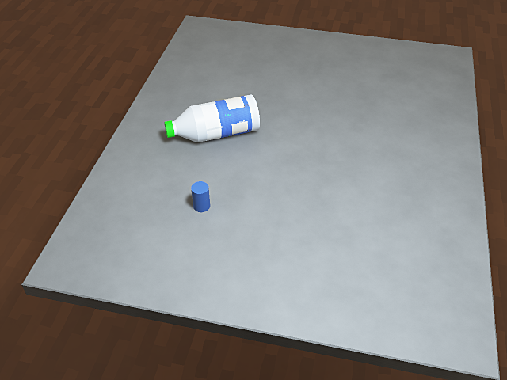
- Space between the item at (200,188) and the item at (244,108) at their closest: 5.0in
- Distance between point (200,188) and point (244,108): 7.8in
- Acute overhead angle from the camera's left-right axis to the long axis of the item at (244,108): 17°
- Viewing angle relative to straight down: 44°
